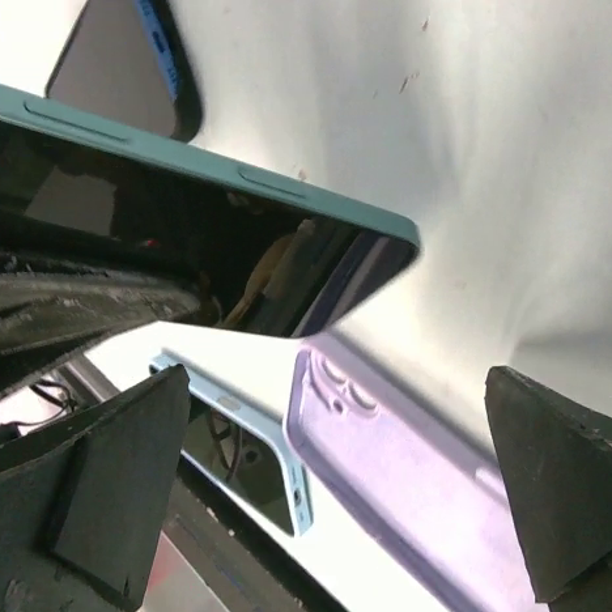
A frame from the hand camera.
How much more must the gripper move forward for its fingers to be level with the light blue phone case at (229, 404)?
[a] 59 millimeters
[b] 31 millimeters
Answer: [a]
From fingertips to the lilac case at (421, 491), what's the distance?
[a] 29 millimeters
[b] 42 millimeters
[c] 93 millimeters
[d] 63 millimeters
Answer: [c]
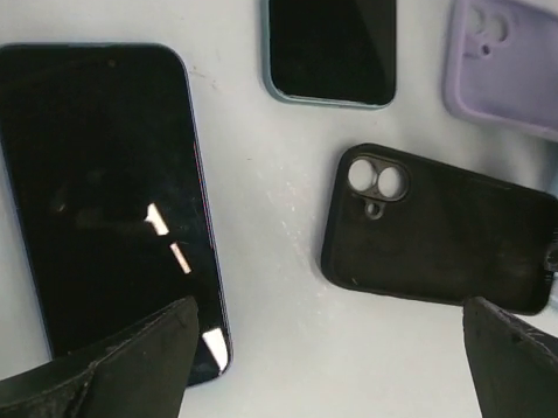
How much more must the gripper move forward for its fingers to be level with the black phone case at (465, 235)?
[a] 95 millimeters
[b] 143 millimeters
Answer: [a]
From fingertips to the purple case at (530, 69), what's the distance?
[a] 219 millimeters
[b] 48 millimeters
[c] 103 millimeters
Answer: [a]
